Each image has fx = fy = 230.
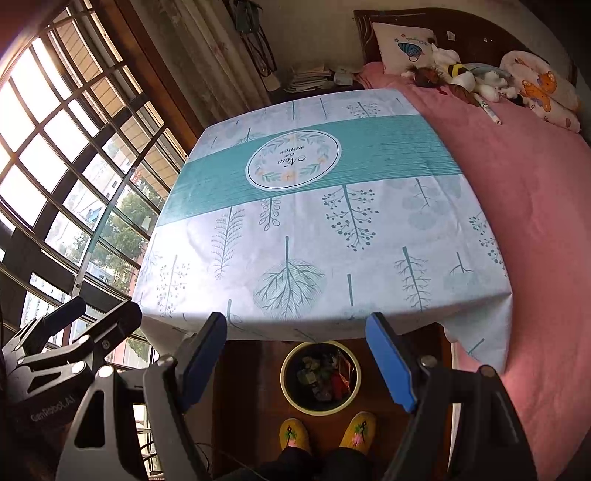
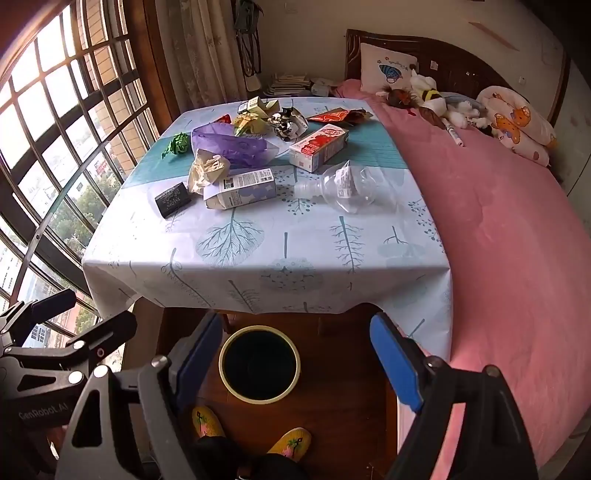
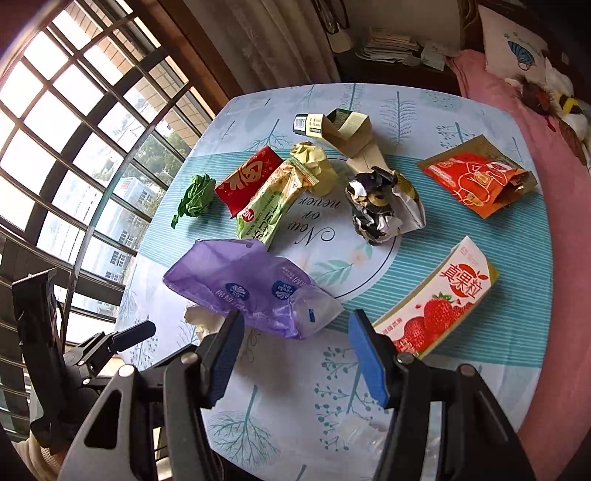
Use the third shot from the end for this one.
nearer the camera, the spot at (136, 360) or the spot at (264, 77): spot at (136, 360)
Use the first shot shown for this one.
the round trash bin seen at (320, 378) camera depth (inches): 28.0
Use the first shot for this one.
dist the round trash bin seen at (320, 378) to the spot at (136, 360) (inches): 25.9
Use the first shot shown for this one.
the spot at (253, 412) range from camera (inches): 31.4
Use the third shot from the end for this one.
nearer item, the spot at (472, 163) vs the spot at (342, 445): spot at (472, 163)
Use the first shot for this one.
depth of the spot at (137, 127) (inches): 24.1
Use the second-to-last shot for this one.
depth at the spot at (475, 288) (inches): 15.5
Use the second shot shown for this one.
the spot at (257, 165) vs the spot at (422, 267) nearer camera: spot at (422, 267)
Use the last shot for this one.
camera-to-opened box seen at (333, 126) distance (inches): 8.9
